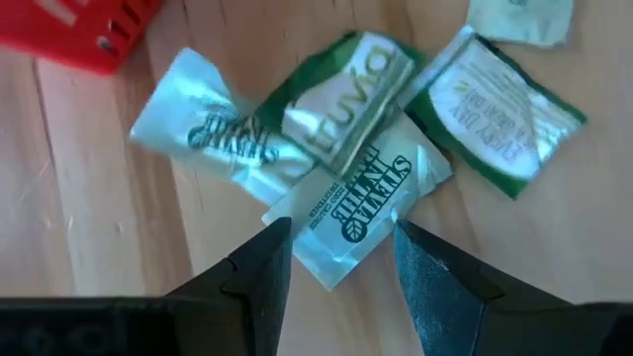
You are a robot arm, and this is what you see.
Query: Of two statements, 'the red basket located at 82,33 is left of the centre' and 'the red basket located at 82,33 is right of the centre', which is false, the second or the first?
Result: The second.
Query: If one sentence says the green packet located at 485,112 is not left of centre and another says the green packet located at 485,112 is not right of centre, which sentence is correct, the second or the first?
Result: The first.
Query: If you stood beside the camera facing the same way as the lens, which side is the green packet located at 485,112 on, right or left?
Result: Right.
